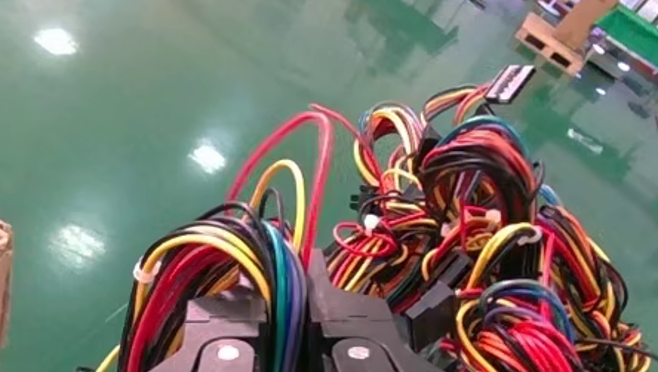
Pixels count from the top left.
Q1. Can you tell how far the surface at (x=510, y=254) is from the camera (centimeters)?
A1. 22.9 cm

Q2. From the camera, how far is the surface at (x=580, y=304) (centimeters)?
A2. 25.4 cm

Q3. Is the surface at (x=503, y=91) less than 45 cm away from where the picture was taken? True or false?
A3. True

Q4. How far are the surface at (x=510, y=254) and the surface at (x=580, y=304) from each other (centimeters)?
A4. 4.6 cm

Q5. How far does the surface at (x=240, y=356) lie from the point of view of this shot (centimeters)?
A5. 11.0 cm

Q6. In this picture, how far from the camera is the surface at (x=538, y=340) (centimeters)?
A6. 19.6 cm

